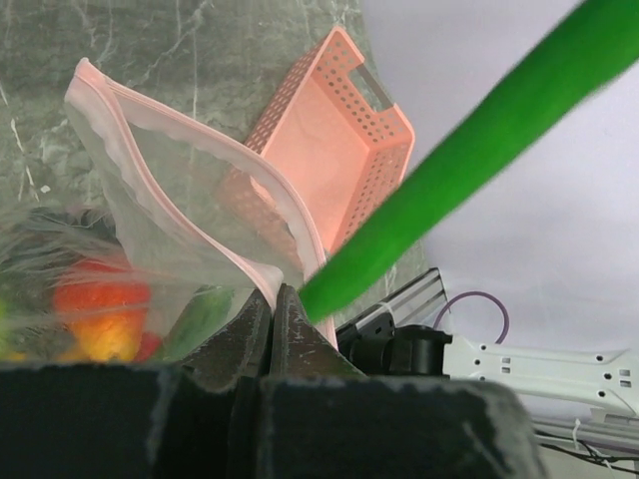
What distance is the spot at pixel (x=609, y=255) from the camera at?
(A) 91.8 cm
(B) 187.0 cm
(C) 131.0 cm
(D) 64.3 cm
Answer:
(D)
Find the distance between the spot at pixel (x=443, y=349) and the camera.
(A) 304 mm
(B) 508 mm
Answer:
(B)
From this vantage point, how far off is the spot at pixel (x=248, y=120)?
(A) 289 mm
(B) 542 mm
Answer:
(B)
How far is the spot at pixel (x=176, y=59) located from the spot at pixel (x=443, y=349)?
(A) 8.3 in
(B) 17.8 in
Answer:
(B)
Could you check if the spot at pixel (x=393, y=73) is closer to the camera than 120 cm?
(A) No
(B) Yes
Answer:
(B)
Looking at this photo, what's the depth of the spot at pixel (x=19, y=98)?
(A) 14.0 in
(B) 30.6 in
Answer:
(A)
